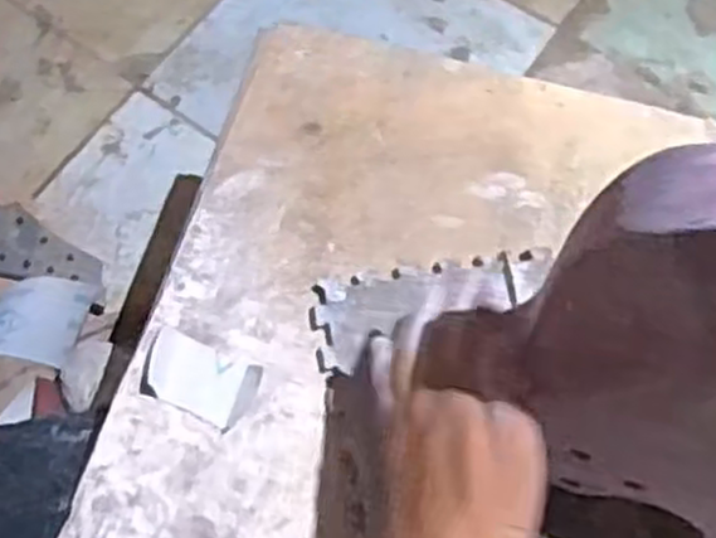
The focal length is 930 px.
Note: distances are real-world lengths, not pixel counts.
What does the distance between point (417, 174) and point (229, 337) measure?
0.188 metres

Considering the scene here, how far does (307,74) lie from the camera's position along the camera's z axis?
29.63 inches

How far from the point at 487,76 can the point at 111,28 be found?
2.153ft

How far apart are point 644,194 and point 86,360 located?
71.8cm

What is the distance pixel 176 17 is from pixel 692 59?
2.195 ft

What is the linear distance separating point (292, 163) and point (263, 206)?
4.3 cm

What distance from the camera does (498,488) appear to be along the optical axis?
49.6 cm

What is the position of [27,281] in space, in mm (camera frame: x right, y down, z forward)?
(-370, 15, 1014)

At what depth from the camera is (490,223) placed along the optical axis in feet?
2.384

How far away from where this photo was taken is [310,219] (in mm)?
710

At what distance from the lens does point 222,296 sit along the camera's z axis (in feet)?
2.238

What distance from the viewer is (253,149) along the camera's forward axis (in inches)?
28.34

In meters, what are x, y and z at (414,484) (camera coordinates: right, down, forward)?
(0.025, 0.106, 0.506)

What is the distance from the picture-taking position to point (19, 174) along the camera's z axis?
110.2 centimetres

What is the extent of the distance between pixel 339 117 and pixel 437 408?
11.92 inches

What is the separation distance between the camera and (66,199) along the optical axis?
111.3cm

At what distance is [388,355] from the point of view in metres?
0.582

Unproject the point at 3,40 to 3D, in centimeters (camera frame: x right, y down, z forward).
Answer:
(-48.3, -30.7, 119.0)
